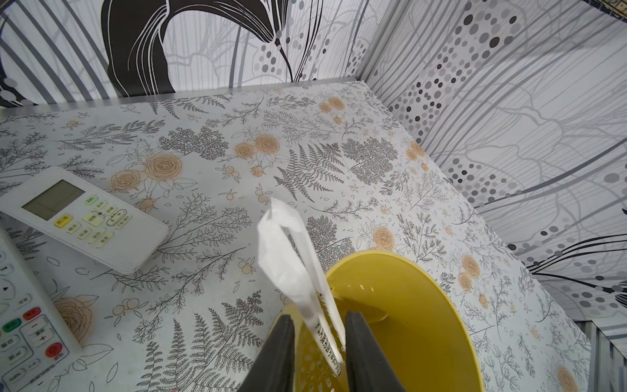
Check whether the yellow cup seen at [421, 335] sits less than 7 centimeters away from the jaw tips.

No

